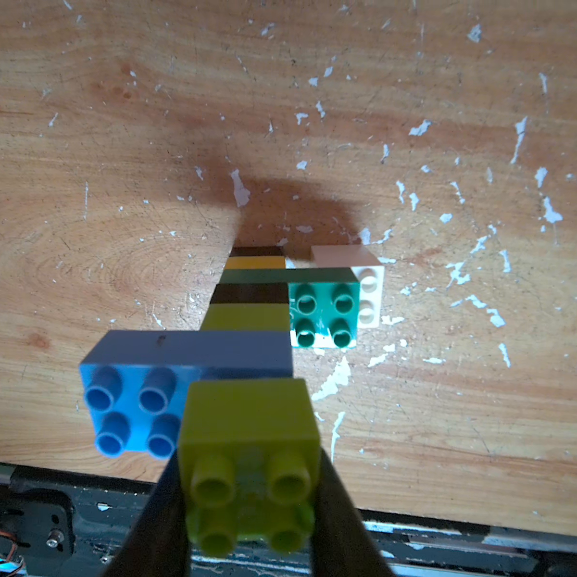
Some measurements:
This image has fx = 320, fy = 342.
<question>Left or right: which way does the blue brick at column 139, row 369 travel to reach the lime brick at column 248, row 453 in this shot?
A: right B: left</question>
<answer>A: right</answer>
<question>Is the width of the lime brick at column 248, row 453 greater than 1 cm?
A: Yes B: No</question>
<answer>A: Yes</answer>
